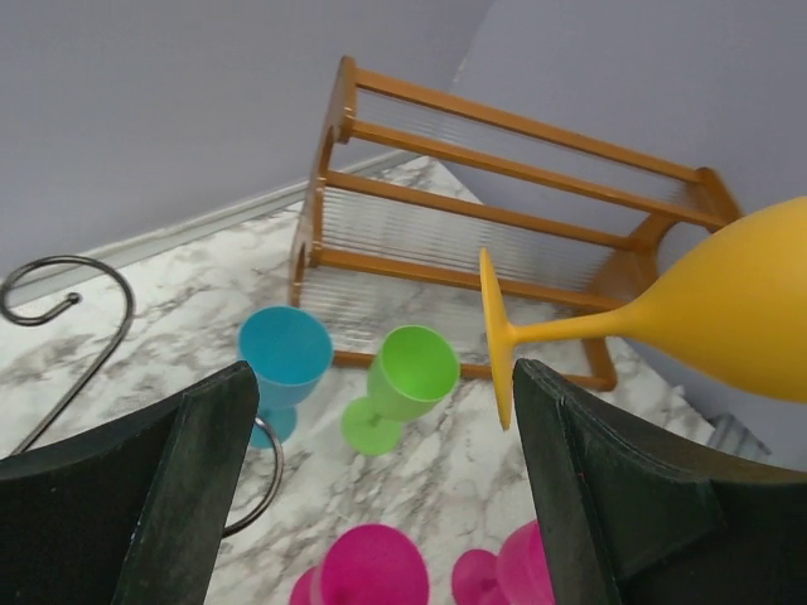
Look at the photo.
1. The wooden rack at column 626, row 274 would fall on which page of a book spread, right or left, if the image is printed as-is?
right
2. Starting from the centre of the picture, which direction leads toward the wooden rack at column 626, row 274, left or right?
right
